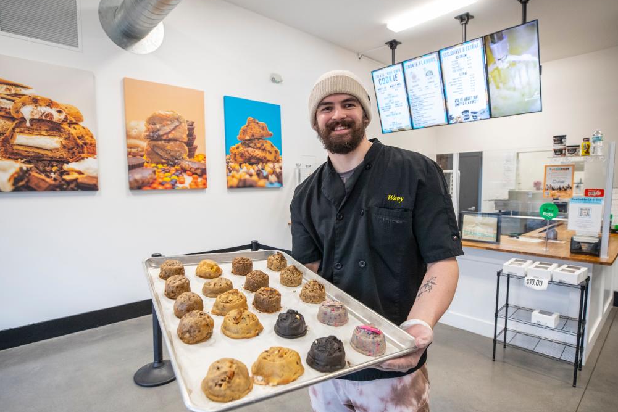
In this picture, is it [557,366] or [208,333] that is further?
[557,366]

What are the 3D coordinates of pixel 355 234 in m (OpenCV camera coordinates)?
(0.17, 0.11, 1.25)

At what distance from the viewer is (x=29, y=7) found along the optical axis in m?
2.84

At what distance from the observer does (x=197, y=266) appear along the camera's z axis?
5.76 feet

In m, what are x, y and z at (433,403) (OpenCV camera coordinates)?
(0.82, 1.30, 2.17)

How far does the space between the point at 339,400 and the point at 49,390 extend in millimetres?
2215

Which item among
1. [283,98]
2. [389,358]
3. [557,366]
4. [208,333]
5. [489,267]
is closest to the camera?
[389,358]

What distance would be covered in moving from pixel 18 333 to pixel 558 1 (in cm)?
659

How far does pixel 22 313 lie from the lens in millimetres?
2868

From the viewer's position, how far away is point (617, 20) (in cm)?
457

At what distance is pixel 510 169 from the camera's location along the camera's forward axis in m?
3.31

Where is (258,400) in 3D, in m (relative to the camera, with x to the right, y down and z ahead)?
(-0.11, 0.43, 0.74)

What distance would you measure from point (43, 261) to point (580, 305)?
4.30 metres

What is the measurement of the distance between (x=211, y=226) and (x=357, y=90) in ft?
10.2

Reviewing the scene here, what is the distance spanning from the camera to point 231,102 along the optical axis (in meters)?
4.06

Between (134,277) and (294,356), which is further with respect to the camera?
(134,277)

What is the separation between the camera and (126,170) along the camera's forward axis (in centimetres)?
337

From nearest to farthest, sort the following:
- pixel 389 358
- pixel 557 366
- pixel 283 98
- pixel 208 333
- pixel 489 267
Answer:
pixel 389 358 < pixel 208 333 < pixel 557 366 < pixel 489 267 < pixel 283 98

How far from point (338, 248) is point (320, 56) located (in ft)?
14.9

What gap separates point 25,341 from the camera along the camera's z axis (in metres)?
2.87

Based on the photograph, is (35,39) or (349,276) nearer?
(349,276)

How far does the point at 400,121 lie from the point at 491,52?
1.39m

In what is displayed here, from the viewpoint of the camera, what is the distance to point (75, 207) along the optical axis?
122 inches
